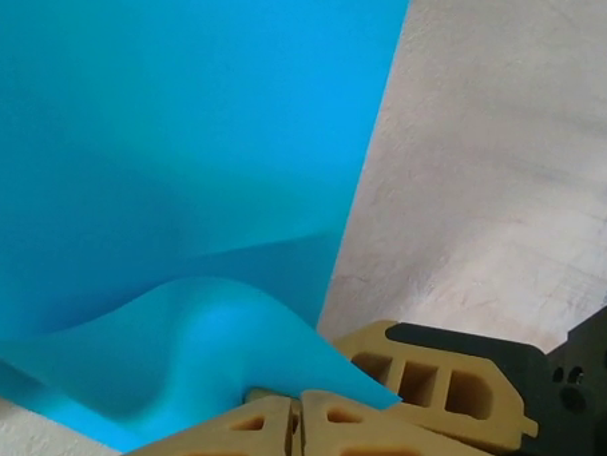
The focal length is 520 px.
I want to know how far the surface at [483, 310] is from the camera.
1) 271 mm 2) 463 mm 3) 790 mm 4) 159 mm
1
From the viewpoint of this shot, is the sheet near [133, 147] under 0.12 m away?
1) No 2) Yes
2
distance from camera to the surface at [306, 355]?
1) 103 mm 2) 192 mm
1
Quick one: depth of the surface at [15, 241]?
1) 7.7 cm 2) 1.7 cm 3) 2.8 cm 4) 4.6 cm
1
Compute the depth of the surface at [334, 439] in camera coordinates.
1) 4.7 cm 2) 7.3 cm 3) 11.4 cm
2
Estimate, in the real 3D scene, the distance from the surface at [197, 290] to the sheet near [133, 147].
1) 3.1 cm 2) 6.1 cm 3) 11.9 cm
1
